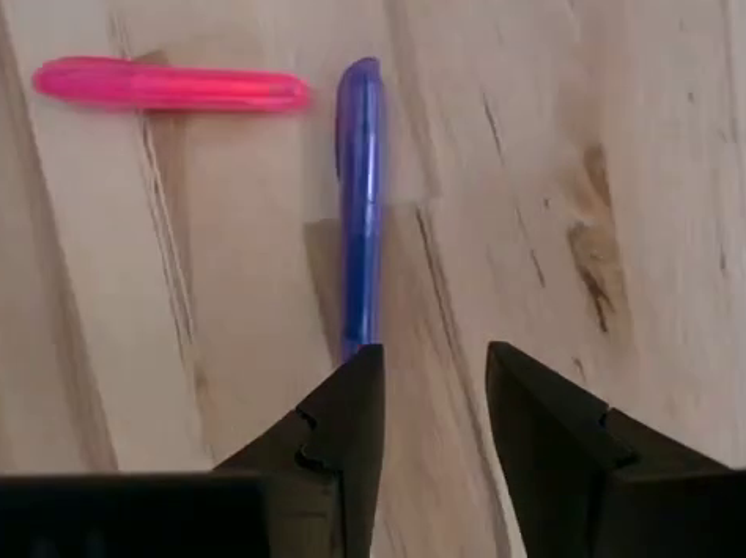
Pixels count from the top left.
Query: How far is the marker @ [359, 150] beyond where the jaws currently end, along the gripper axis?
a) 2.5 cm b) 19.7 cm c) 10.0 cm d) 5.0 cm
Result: d
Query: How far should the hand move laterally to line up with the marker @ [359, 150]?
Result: Left by 2.0 cm.
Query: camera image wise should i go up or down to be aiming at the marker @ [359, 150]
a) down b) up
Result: b
